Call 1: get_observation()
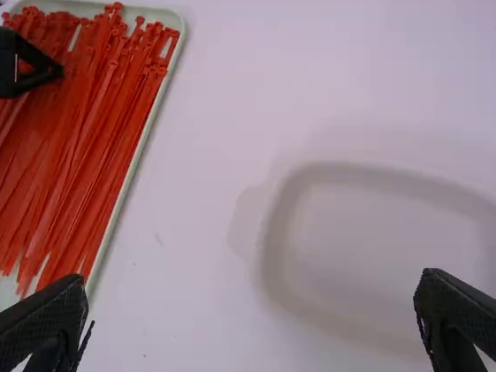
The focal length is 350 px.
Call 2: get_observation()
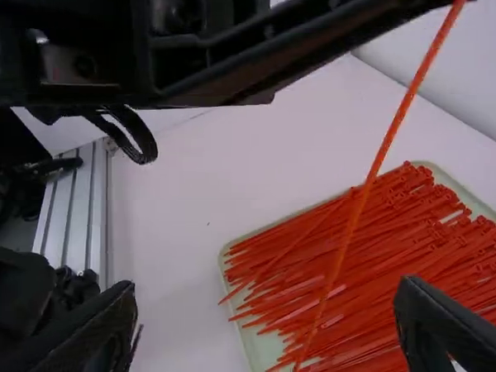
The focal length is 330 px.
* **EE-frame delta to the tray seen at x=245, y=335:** Left 0.026m, down 0.278m, forward 0.204m.
